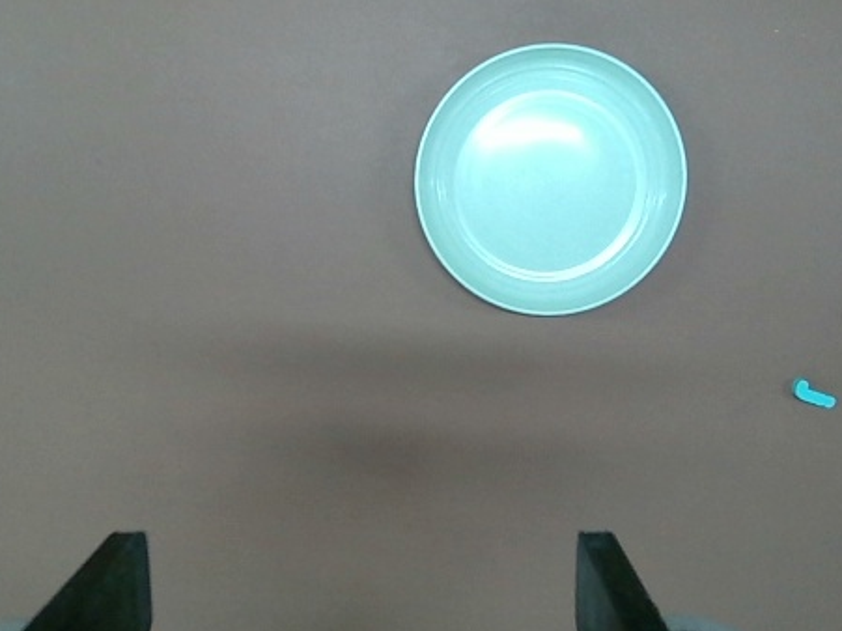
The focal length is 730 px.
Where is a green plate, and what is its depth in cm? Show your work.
Position in the image: (551, 163)
Edge pixels: (454, 276), (646, 84)
Size in pixels = √((646 - 454)² + (276 - 84)²) = 272 px
Real size ≈ 19.7 cm
Distance from the camera = focal length · real size / size in pixels = 730 · 19.7 / 272 = 52.9 cm
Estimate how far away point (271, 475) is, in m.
0.586
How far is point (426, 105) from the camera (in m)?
0.550
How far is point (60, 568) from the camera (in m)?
0.603
